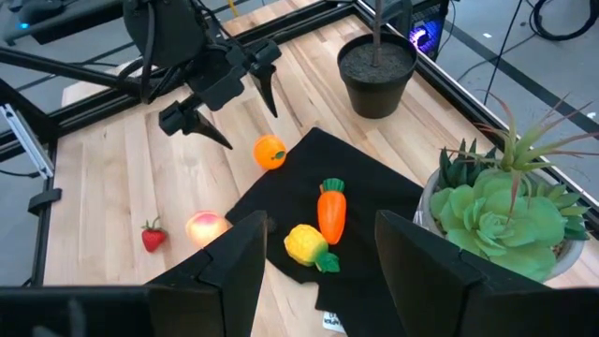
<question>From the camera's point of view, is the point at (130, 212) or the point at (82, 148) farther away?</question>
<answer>the point at (82, 148)</answer>
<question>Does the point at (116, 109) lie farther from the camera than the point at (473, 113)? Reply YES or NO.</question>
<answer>YES</answer>
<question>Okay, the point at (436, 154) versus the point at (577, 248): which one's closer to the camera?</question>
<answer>the point at (577, 248)</answer>
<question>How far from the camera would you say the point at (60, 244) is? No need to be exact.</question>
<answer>19 inches</answer>
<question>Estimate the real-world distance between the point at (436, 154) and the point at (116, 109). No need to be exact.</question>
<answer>26 inches</answer>
